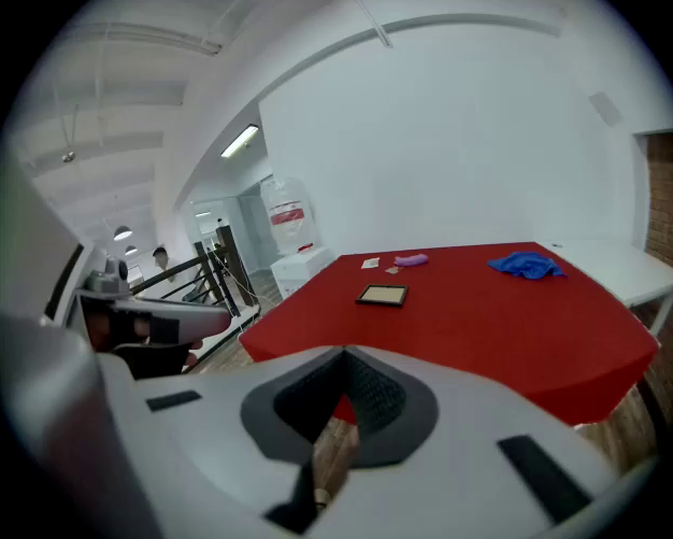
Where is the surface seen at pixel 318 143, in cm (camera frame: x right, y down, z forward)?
(-11.6, -79.6, 87.3)

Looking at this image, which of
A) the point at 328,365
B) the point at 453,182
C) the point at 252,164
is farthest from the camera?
the point at 252,164

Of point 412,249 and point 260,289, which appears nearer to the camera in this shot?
point 412,249

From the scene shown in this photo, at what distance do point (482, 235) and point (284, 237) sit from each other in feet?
3.559

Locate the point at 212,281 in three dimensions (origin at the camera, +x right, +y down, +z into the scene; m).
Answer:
(-2.468, 0.241, 2.793)

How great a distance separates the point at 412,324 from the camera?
0.375m

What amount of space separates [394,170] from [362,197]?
23.2cm

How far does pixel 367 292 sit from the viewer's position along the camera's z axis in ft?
1.855

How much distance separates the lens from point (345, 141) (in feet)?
2.621

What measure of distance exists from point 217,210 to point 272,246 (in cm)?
199.2

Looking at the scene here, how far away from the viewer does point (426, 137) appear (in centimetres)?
61.0

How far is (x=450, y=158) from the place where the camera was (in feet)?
1.970

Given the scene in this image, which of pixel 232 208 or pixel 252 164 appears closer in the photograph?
pixel 252 164

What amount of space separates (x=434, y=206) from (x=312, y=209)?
770 mm

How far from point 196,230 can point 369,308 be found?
499.5 cm

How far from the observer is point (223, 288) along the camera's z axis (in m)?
1.937

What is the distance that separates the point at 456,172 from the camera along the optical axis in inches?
24.27

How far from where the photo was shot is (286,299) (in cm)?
68.1

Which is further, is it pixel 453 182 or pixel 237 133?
pixel 237 133

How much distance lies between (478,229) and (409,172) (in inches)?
18.64

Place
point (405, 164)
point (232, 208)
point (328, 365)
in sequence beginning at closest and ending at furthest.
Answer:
point (328, 365) < point (405, 164) < point (232, 208)

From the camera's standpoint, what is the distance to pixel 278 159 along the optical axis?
104.5 cm

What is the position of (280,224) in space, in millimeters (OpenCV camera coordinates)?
(-320, -255, 876)
